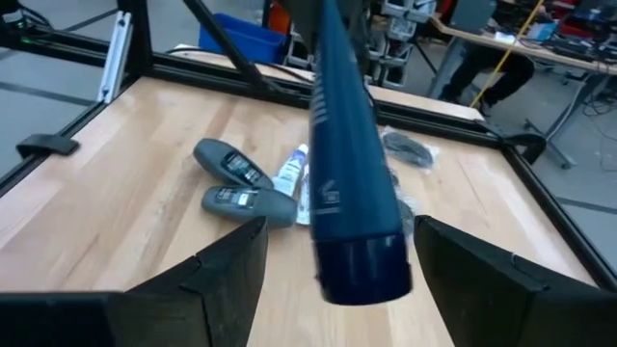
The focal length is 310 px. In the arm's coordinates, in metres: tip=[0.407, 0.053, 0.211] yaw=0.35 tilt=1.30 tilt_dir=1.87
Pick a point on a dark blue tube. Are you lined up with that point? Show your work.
Dark blue tube: pixel (357, 226)
Where the gripper would land, going straight down: (340, 229)
Error right in the image ≈ -0.002 m
Error up in the image ≈ -0.017 m
Image right, in the arm's axes = (cos(yaw), sin(yaw)) = (cos(0.35), sin(0.35)) = (0.939, 0.343)
Image up, in the arm's axes = (-sin(yaw), cos(yaw)) = (-0.343, 0.939)
Move = error right × image right + error up × image up = -0.002 × (0.939, 0.343) + (-0.017) × (-0.343, 0.939) = (0.004, -0.017) m
Target = tip + move = (0.407, 0.053) + (0.004, -0.017) = (0.411, 0.036) m
Length of the move = √(0.004² + (-0.017)²) = 0.017 m
Lined up (within 0.02 m)? 0.017 < 0.02, so yes
